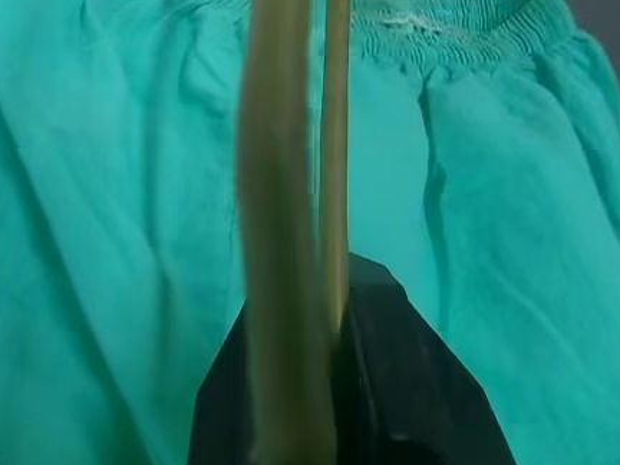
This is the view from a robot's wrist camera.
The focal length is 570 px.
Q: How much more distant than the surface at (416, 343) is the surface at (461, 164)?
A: The gap is 14.4 centimetres.
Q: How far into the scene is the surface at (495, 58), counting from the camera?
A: Looks like 25.8 centimetres.
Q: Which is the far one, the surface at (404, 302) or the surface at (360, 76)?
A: I think the surface at (360, 76).
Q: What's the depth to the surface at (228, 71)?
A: Around 20.9 centimetres.
